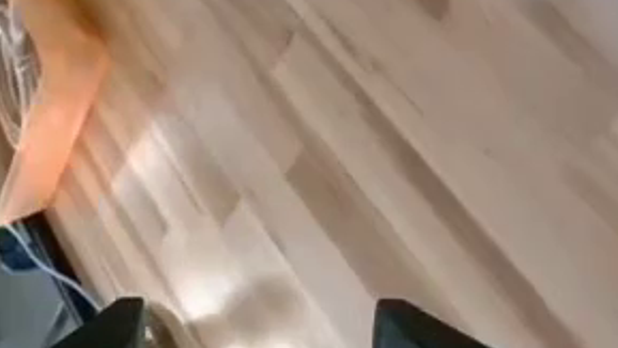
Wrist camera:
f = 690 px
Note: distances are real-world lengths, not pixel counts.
Straight-line distance, pixel (441, 297) to pixel (11, 263): 21.4 inches.
Straight-line distance, pixel (371, 244) to pixel (90, 62): 12.2 inches.
Pixel (304, 199) lies at roughly 17.7 inches from the camera.
From the viewpoint of this photo, pixel (90, 62) is 22.9 inches away.
Going straight from pixel (505, 127) to pixel (447, 297) covers 3.9 inches.
From the camera, pixel (371, 244) is more distant than pixel (505, 127) by 2.7 inches.
In terms of distance to the camera, between pixel (441, 297) and pixel (11, 263) the larger belongs to pixel (11, 263).
The photo places pixel (447, 297) at a depth of 15.2 inches.
